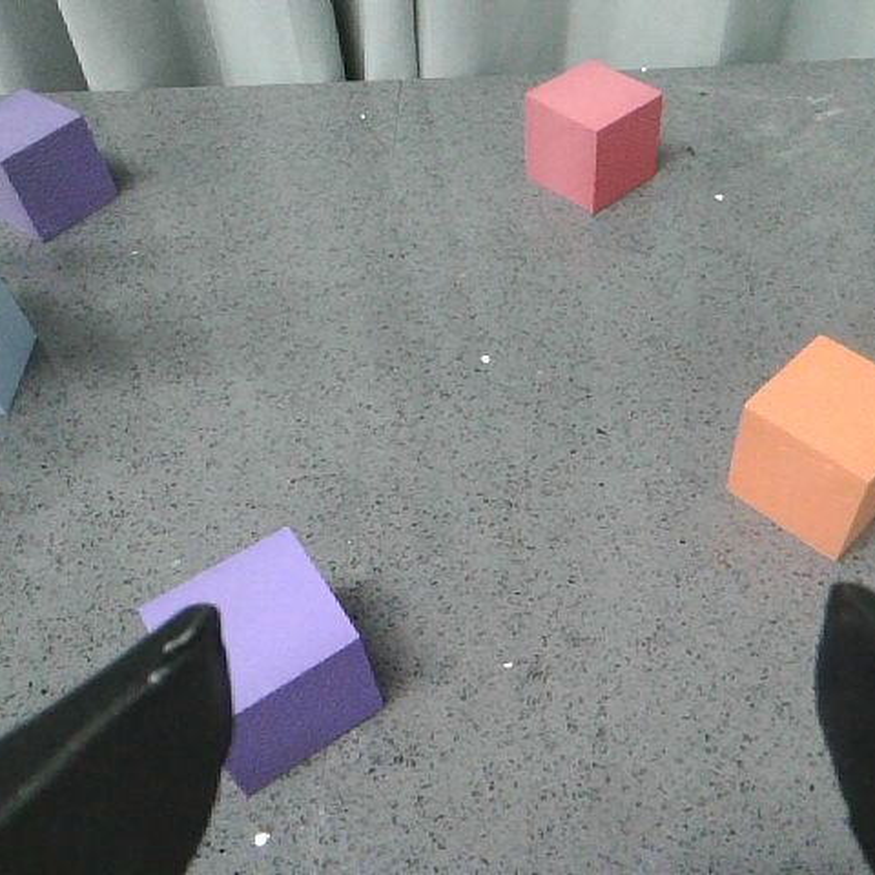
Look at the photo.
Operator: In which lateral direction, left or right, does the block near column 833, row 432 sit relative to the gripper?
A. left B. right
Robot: B.
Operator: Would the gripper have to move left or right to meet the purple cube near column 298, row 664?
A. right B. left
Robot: B.
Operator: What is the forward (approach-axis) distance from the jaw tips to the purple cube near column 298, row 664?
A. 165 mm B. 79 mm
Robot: A.
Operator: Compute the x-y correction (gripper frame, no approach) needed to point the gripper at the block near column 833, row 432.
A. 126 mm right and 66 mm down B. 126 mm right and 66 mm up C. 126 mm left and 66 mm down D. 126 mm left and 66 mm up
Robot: A.
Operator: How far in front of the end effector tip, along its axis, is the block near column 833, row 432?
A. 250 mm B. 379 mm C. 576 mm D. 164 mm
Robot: A.
